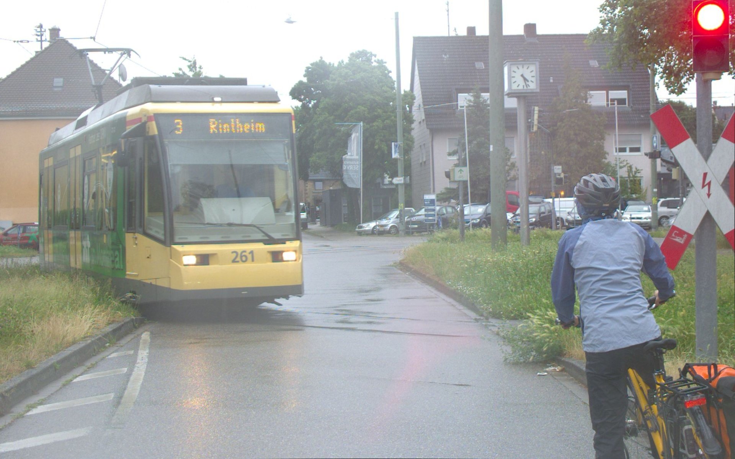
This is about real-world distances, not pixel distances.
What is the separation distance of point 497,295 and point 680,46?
67.0 feet

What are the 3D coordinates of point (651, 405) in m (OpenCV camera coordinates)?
(1.31, 0.83, 6.03)

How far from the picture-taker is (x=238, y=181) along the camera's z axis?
60.8 feet

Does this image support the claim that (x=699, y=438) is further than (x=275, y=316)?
No

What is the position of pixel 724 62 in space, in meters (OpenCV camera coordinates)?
(10.47, -4.71, 38.25)

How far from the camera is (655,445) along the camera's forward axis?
594 centimetres

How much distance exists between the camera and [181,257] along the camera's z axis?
17.2m

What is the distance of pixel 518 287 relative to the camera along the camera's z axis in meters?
18.5

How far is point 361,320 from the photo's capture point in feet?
56.8

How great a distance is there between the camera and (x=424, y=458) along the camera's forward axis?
794 centimetres

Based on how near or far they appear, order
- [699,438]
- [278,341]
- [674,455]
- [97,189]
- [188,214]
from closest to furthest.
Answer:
[699,438] < [674,455] < [97,189] < [278,341] < [188,214]

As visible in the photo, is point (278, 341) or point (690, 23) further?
point (690, 23)

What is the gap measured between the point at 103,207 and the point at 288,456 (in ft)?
7.39

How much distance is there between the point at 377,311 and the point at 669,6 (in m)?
17.4

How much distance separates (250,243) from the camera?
57.7ft

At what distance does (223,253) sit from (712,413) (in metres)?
12.3

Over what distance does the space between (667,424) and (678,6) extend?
2862 centimetres

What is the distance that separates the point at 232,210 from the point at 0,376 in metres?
7.40

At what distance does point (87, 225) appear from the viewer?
890 centimetres

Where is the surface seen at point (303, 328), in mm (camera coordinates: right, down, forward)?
(-765, 1282, 16261)

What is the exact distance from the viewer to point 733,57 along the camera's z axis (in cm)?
3834

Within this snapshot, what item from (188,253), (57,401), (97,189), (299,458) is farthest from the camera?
(188,253)

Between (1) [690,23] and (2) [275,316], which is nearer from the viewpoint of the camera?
(2) [275,316]
